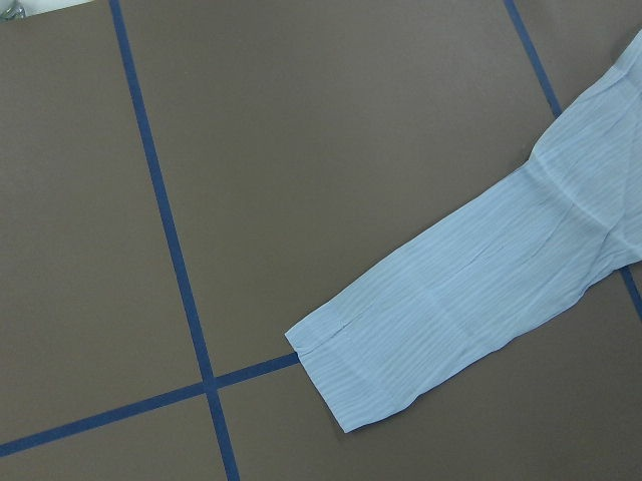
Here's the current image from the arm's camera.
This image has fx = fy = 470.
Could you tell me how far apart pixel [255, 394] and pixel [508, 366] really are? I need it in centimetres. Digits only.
22.4

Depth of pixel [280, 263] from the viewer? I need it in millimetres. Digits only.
423

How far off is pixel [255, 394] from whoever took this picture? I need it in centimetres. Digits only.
39.8

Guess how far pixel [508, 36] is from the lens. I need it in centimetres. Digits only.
48.5

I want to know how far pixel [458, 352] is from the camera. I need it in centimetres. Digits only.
41.3

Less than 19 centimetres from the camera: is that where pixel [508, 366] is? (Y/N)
N.

